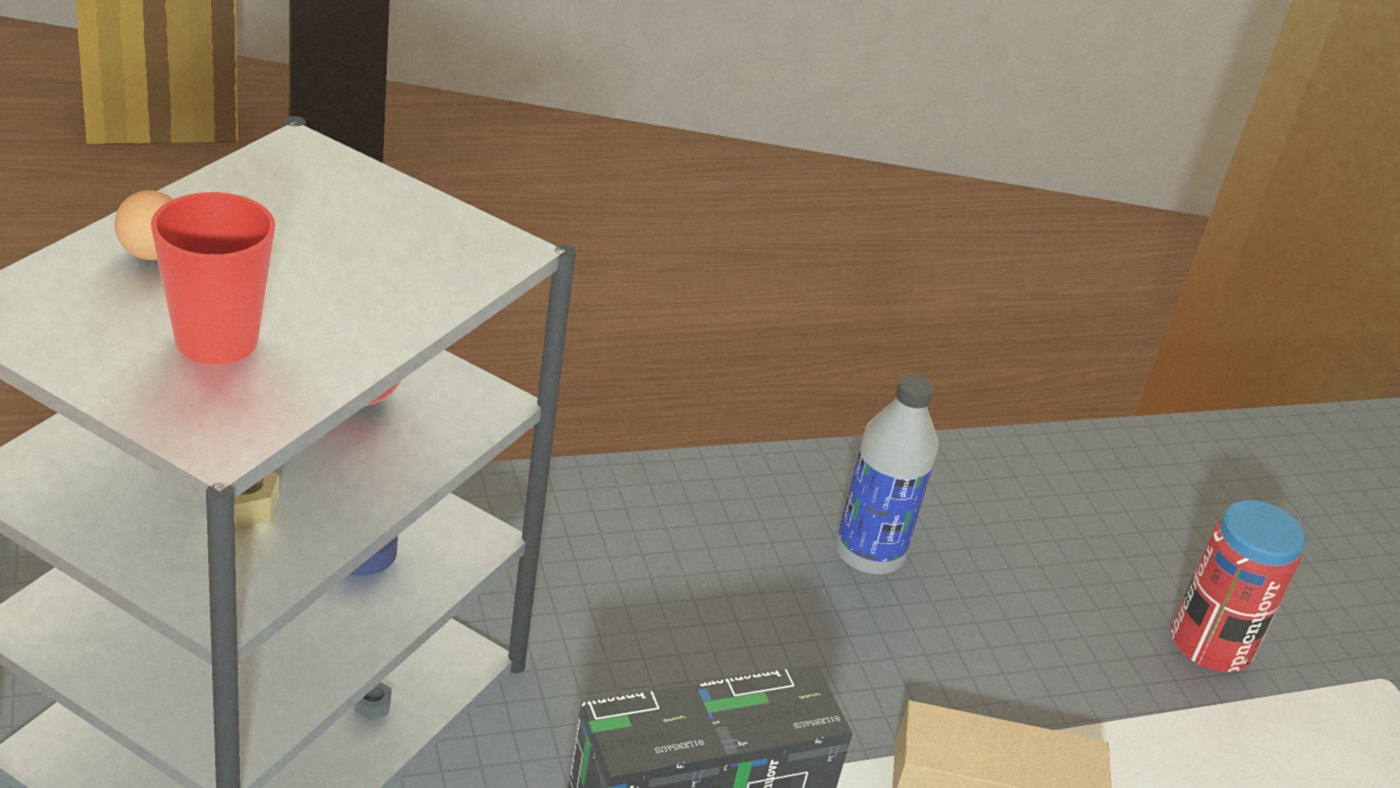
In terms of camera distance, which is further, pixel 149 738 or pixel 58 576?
pixel 58 576

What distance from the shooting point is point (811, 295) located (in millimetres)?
3364

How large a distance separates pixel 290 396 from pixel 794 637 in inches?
23.89

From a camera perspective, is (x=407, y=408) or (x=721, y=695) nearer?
(x=721, y=695)

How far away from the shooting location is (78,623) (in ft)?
3.890

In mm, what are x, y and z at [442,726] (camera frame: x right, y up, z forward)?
(-196, -254, 1329)

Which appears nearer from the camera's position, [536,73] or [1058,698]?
[1058,698]

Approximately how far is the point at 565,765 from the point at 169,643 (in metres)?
0.319

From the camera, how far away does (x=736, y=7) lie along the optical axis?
362.7cm

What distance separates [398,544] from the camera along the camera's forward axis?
4.238 feet

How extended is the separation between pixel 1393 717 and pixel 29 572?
115.3 cm

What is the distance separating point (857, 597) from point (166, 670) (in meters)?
0.613

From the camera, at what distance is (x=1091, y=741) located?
1.361m

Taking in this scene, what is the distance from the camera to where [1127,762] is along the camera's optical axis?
1.418 metres

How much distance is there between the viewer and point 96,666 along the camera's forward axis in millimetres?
1159

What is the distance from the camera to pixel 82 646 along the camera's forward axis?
3.840 feet

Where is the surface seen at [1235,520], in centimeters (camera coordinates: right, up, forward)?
(44.8, -10.6, 145.9)
